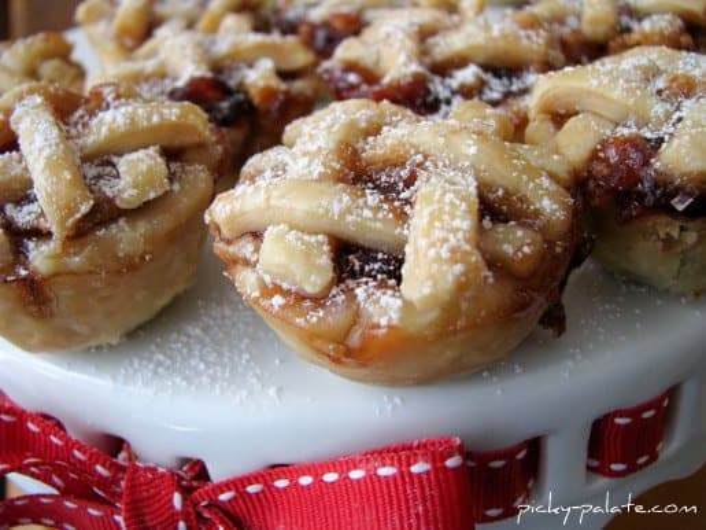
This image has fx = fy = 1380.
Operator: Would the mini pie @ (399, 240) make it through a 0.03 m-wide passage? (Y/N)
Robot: N.
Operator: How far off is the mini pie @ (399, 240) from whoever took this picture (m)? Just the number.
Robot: 0.206
